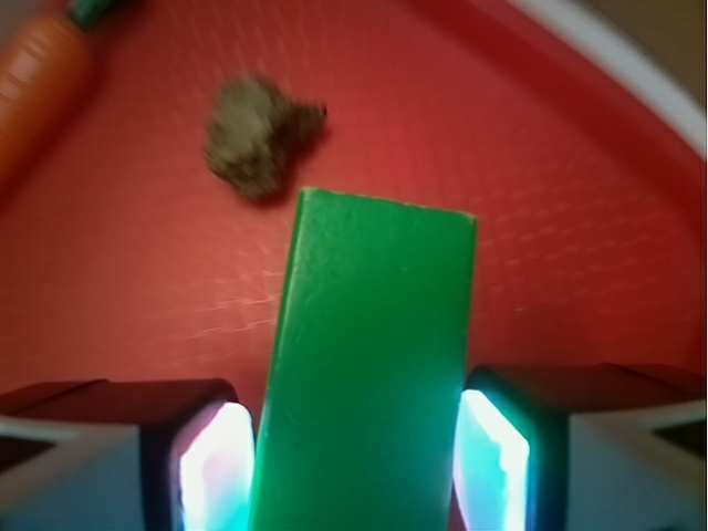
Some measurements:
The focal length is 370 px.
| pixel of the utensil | not in frame |
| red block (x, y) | not in frame |
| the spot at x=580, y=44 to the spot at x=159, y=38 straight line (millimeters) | 175 |
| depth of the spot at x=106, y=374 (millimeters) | 128 |
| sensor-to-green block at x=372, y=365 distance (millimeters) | 73 |
